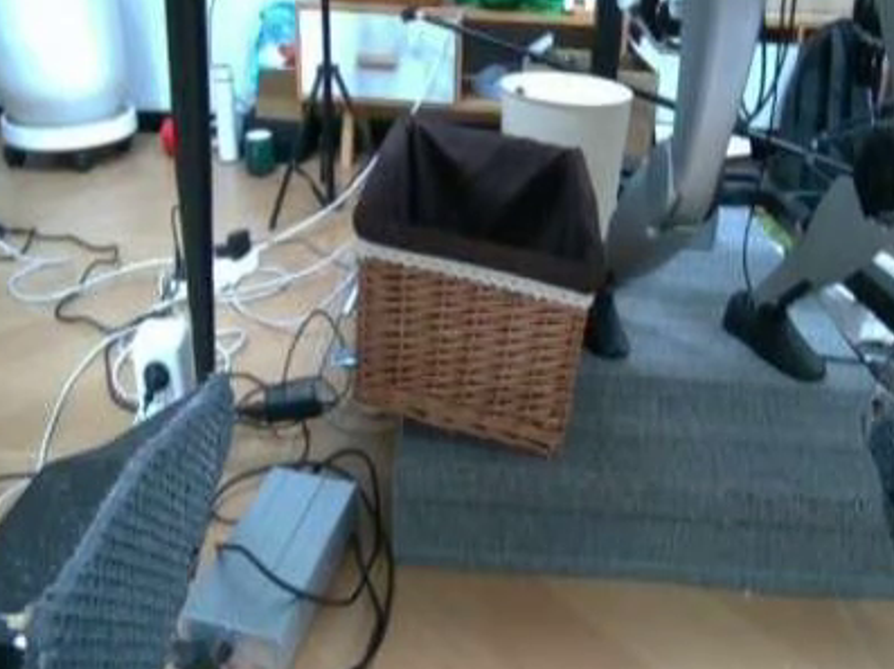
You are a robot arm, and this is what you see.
> Length of the wicker basket at (467, 345)?
My estimate is 28.7 cm.
